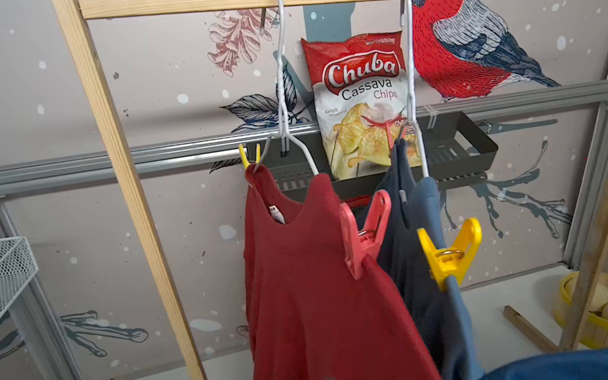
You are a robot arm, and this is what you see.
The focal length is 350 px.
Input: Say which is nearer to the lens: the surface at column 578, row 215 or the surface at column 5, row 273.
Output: It looks like the surface at column 5, row 273 is nearer.
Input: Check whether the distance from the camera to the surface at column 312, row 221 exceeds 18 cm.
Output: Yes
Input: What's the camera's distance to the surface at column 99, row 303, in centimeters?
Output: 67.5 cm or so.
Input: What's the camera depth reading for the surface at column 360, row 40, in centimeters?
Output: Somewhere near 60.5 cm.
